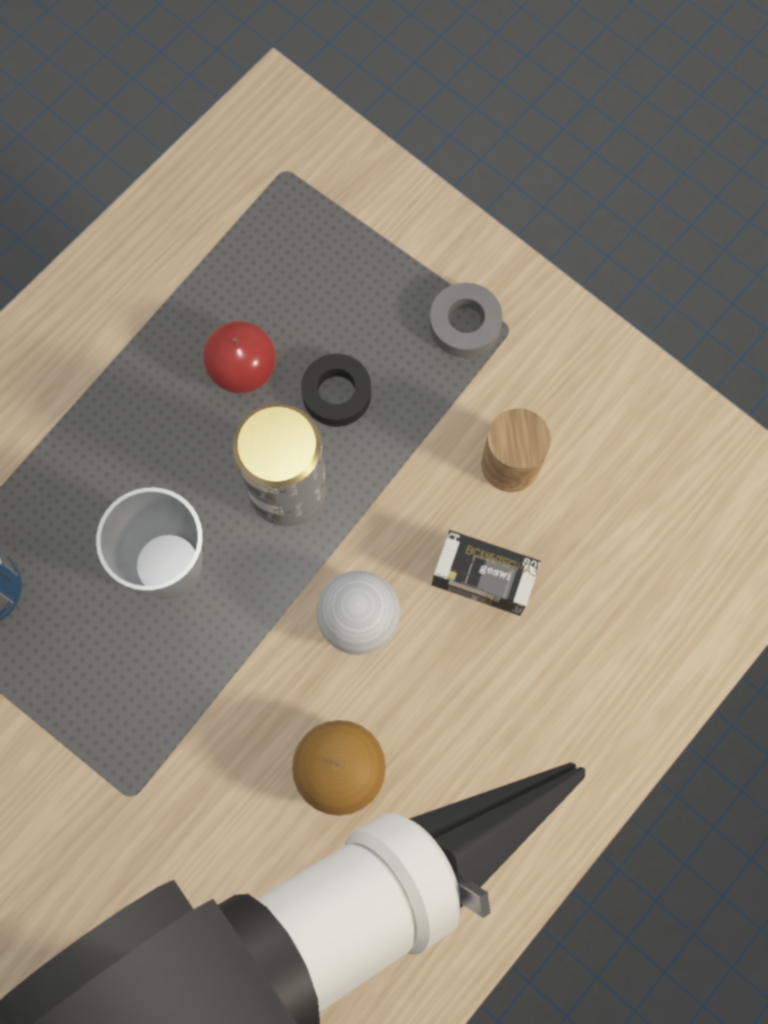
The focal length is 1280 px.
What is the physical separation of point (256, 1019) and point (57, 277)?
0.81 m

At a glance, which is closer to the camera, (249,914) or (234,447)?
(249,914)

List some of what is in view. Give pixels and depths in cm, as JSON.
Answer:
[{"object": "cup", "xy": [152, 542], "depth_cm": 105.7}, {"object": "can", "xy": [281, 464], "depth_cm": 95.2}]

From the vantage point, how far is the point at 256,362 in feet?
3.45

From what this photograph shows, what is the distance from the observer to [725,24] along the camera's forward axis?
6.250 feet

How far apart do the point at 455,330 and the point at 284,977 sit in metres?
0.63

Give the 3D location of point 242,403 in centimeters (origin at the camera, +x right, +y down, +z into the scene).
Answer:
(-12.1, -9.3, 109.4)

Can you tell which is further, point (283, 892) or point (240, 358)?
point (240, 358)

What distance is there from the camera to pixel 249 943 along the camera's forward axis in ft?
1.94

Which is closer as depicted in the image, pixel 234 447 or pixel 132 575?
pixel 234 447

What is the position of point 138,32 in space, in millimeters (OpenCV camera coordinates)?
(-363, -709, 1895)

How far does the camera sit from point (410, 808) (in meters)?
1.01

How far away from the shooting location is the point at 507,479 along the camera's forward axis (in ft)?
3.42

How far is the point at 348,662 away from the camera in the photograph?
1.04 m

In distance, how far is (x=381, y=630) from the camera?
0.99m

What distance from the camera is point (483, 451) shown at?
106.2 cm

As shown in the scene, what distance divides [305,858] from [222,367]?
39.8 cm

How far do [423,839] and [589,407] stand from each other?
0.53m
